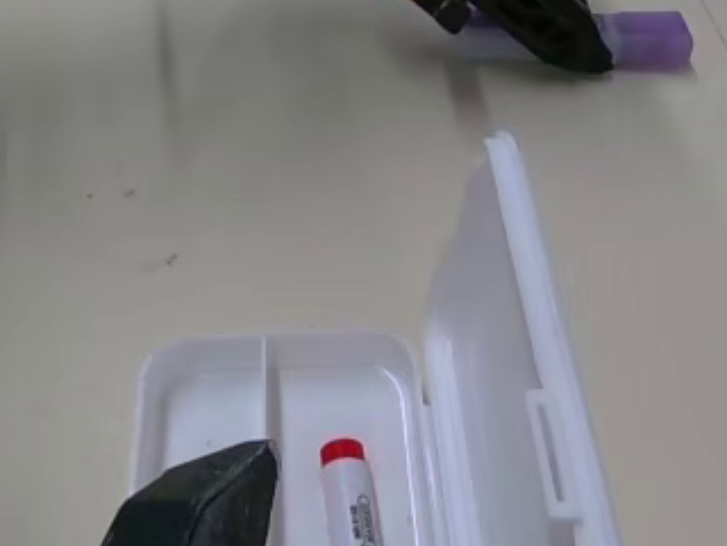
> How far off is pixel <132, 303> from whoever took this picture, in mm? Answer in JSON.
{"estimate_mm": 315}
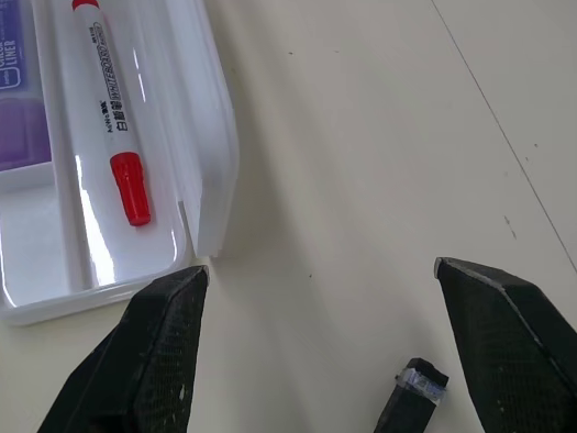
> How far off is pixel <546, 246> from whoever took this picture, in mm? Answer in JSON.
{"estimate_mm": 220}
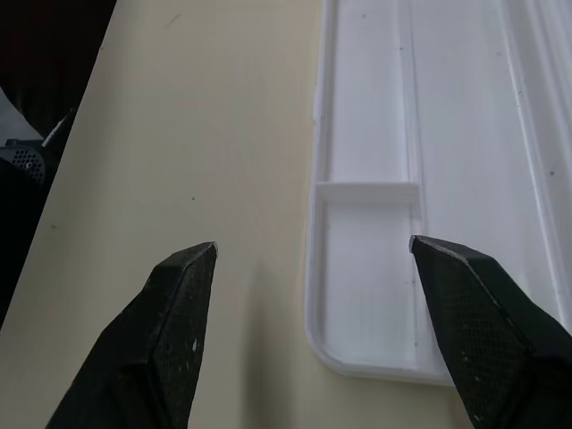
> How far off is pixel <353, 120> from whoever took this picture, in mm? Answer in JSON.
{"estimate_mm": 151}
